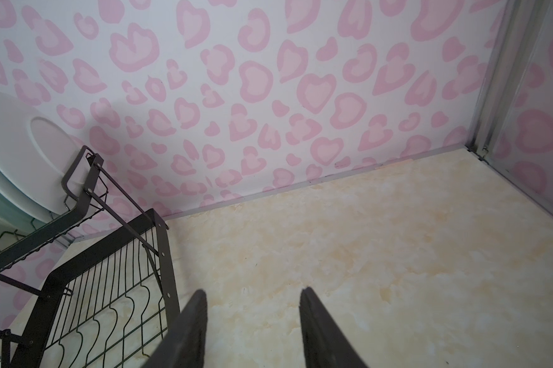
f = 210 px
**Question:** Does the plate @ (31, 150) lie closer than 200 millimeters to the tips of the claw? Write 1 for yes and 0 for no.
**Answer:** 0

